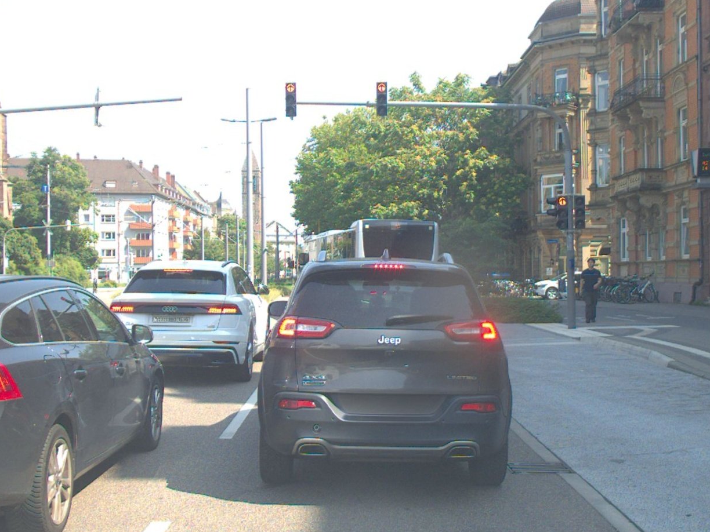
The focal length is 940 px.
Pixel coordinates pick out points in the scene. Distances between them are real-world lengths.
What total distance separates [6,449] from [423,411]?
8.78ft

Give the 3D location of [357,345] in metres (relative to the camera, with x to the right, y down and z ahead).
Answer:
(0.01, 0.50, 6.15)

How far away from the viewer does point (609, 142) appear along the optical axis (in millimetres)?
47148

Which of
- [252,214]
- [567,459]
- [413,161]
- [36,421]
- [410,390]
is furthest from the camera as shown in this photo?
[413,161]

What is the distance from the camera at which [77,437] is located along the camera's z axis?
572cm

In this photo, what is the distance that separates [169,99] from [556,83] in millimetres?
43824

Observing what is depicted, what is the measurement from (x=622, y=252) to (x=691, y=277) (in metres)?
9.72

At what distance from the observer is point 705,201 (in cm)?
3500

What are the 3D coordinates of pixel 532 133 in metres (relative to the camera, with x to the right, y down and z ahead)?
(12.48, -8.88, 65.96)

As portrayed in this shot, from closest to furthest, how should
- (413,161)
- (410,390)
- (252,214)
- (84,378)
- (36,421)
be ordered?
(36,421) < (84,378) < (410,390) < (252,214) < (413,161)

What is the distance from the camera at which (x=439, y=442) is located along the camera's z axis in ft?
20.4

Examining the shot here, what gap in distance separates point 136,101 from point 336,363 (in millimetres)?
18345

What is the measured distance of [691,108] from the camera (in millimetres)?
36047

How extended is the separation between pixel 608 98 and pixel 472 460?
43.0 meters

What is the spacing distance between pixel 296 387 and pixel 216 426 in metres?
3.47

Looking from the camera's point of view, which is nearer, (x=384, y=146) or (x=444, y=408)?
(x=444, y=408)

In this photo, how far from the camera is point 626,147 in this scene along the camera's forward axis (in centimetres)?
4434

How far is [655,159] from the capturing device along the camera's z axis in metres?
40.7

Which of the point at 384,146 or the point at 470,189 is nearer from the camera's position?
the point at 384,146

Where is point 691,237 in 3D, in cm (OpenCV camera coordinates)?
(1303, -103, 3625)

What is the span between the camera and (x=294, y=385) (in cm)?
623

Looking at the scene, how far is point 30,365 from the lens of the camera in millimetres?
4886

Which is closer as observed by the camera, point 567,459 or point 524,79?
point 567,459
